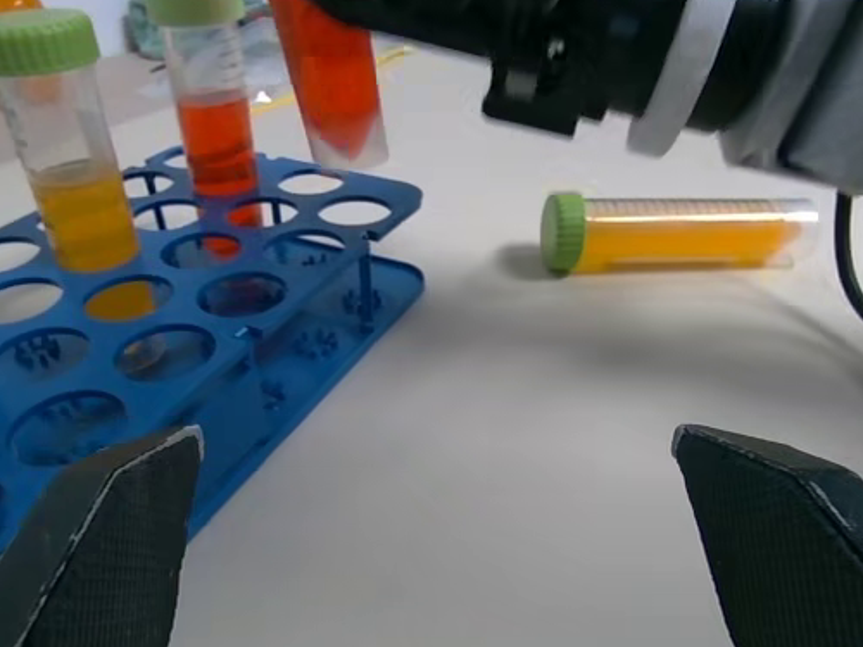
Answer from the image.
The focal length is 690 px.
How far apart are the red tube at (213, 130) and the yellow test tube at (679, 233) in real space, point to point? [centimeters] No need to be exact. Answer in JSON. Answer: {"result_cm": 20}
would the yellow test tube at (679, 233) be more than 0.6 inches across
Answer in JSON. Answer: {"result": true}
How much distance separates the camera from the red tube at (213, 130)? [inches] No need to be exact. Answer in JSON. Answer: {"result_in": 11}
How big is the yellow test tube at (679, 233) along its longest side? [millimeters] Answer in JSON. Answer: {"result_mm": 115}
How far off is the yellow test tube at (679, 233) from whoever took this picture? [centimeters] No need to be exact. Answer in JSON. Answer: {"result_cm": 30}
